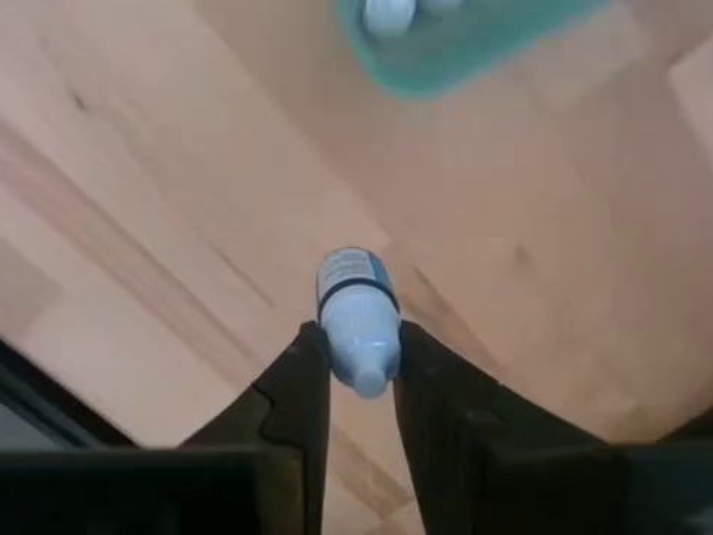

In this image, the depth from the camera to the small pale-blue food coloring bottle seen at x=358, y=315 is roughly 10.6 cm.
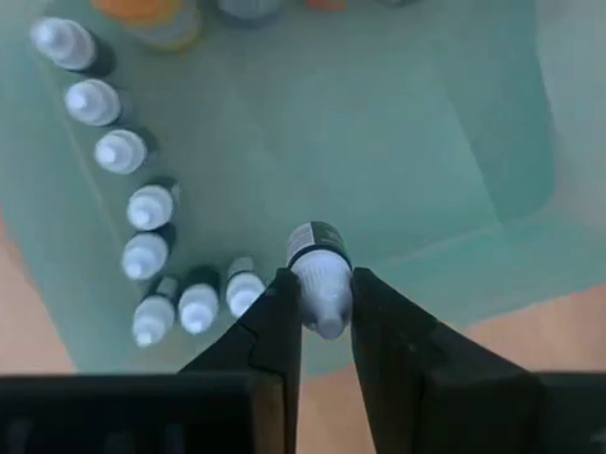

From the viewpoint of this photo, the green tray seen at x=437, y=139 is 21.5 cm away.
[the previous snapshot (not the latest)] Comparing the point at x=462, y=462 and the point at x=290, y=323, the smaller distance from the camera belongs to the point at x=462, y=462.
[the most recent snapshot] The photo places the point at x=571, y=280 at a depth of 24.8 cm.
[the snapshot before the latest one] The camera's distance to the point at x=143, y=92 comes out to 20.1 cm.
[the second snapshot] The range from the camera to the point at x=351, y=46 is 19.8 cm.
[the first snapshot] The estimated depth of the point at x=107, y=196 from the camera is 21.5 cm.
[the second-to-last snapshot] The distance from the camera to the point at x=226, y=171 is 21.6 cm.
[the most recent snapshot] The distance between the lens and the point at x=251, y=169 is 20.6 cm.
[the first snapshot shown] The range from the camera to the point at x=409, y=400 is 9.7 cm.
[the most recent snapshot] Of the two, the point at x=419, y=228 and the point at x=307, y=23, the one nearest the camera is the point at x=307, y=23.
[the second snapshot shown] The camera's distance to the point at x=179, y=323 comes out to 22.0 cm.
